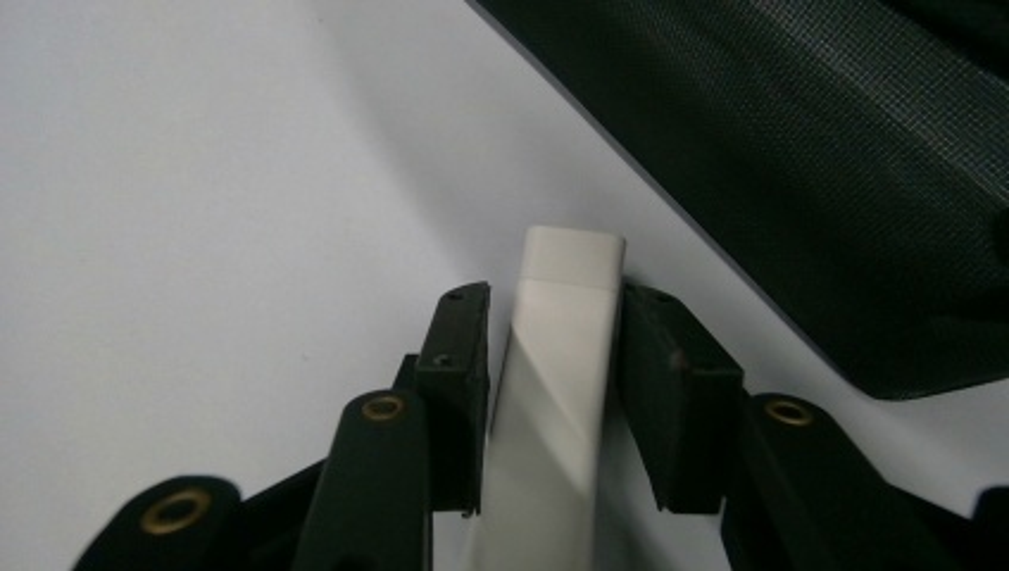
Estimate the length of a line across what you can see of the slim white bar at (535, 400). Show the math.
Real size ≈ 1.6 cm
Edges: (499, 397), (603, 408)
Size in pixels = √((603 - 499)² + (408 - 397)²) = 105 px
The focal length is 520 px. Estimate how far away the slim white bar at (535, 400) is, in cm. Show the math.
Distance = focal length · real size / size in pixels = 520 · 1.6 / 105 = 7.9 cm
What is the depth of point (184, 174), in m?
0.140
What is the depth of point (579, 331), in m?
0.081
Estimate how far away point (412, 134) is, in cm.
13.6
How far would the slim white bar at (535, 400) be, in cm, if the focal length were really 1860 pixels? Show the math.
Distance = focal length · real size / size in pixels = 1860 · 1.6 / 105 = 28.3 cm
